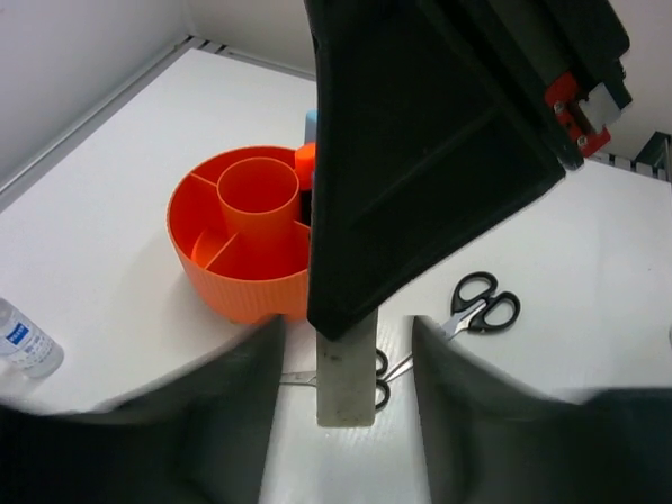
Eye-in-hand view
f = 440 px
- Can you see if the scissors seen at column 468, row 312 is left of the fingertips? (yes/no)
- No
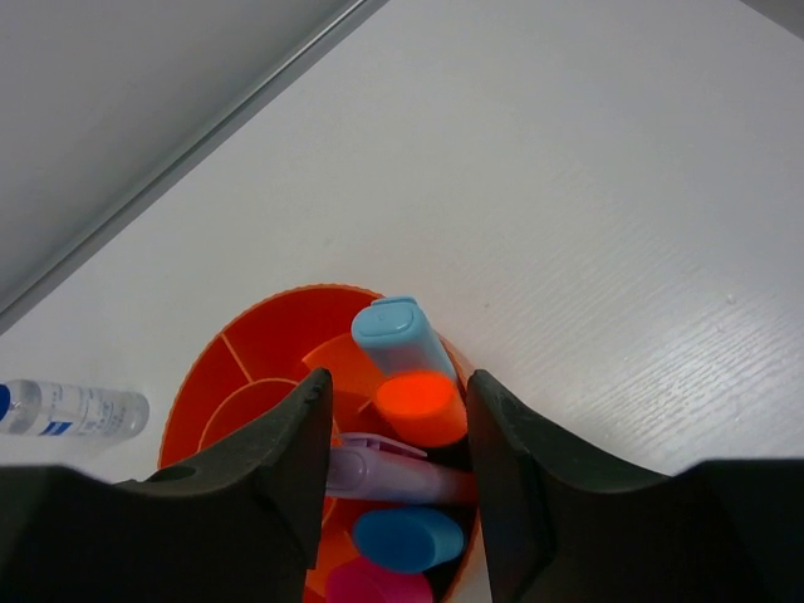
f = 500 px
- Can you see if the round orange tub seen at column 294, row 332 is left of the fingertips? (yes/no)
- Yes
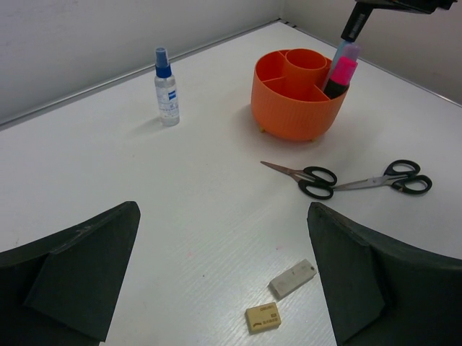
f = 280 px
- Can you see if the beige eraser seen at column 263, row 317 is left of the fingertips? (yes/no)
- No
